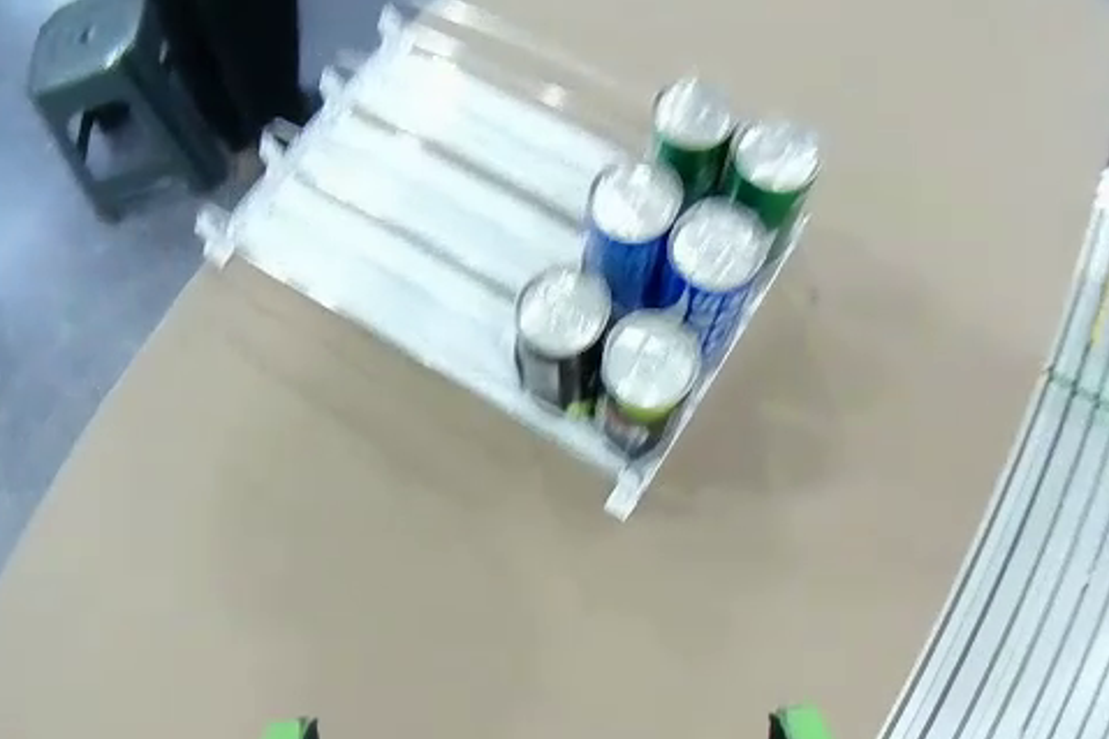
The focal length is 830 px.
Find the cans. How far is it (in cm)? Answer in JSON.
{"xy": [649, 255], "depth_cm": 45.4}
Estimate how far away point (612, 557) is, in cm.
53.9
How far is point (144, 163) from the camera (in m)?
1.582
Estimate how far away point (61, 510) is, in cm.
55.7
